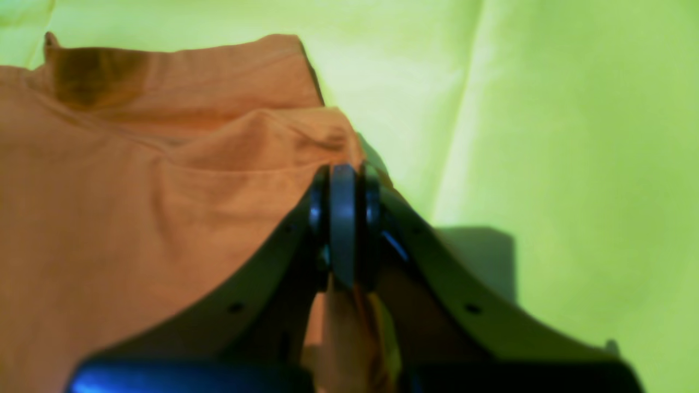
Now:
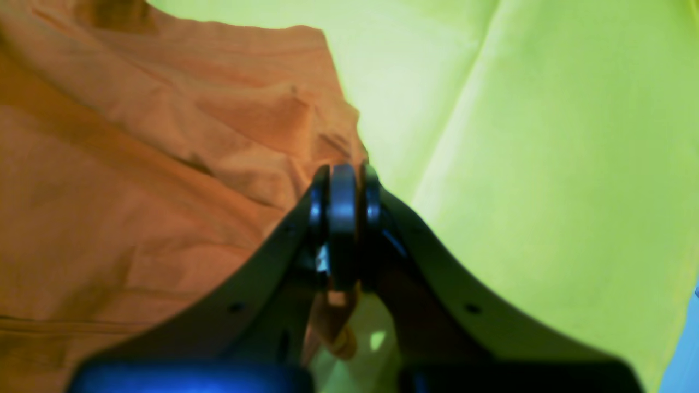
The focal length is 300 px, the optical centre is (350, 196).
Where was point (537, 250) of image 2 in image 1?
[583, 315]
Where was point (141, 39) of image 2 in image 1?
[82, 167]
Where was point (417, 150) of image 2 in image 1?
hidden
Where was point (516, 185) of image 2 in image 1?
[538, 235]
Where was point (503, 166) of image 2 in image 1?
[516, 214]
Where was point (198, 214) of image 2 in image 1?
hidden
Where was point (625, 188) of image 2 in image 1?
[696, 206]
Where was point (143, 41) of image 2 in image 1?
[84, 169]
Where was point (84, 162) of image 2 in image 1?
[50, 311]
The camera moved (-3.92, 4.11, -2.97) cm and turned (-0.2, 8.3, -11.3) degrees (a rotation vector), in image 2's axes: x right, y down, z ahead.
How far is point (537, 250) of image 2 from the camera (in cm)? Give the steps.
Same point in image 1: (583, 315)
Lens distortion: small
Corrected for the turn = (583, 315) rotated by (0.2, -8.3, 11.3) degrees = (496, 339)
Shift in y = 339 − 250 = 89 px
Pixels from centre = 339 − 196 = 143 px
Depth = (focal length × move down − pixels from centre × move ahead) ÷ shift = (300 × 4.11 − 143 × (-2.97)) ÷ 89 = (1233 − (-424.71)) ÷ 89 = 1657.71 ÷ 89 = 18.6 cm
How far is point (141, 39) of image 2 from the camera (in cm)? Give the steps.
Same point in image 1: (82, 167)
Lens distortion: small
Corrected for the turn = (82, 167) rotated by (0.2, -8.3, 11.3) degrees = (5, 96)
Shift in x = 5 − 141 = -136 px
Pixels from centre = 5 − 350 = -345 px
Depth = (focal length × move right − pixels from centre × move ahead) ÷ shift = (300 × (-3.92) − (-345) × (-2.97)) ÷ (-136) = (-1176 − 1024.65) ÷ (-136) = -2200.65 ÷ (-136) = 16.2 cm
